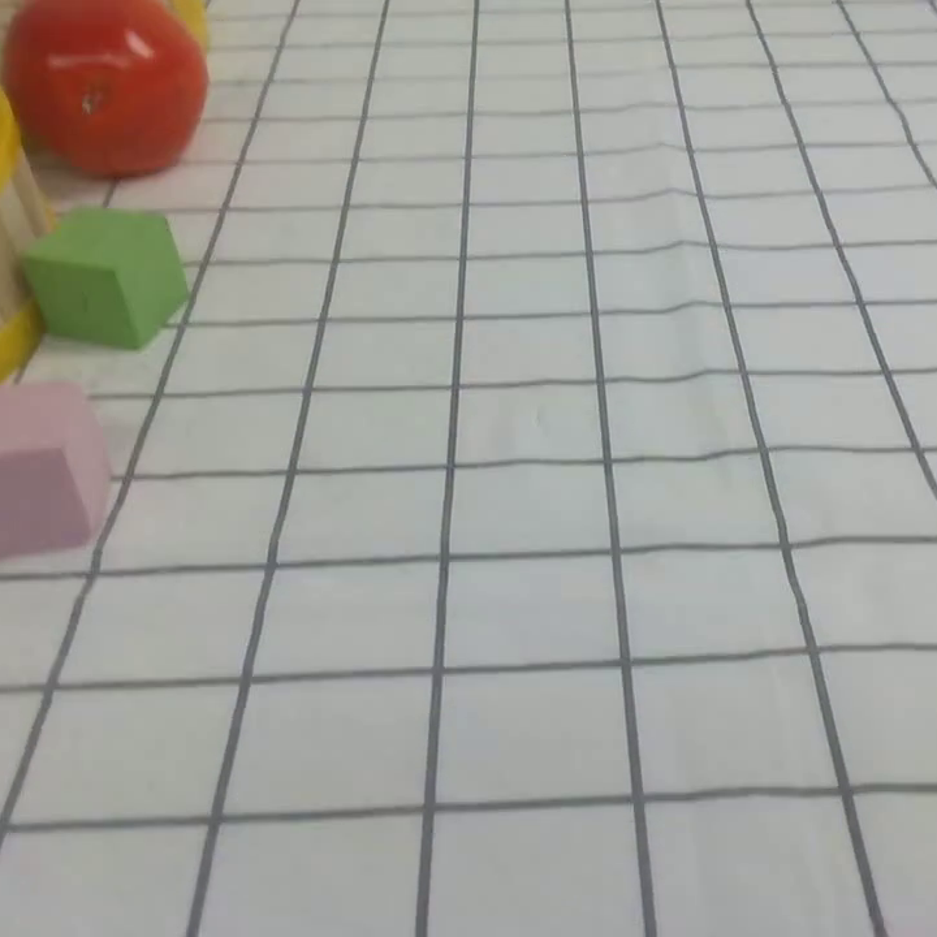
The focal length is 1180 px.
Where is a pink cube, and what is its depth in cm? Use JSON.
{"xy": [20, 457], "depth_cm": 31.4}
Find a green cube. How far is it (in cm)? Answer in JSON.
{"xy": [100, 268], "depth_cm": 38.6}
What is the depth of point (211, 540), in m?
0.340
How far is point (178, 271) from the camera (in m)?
0.422
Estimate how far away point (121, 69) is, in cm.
45.4
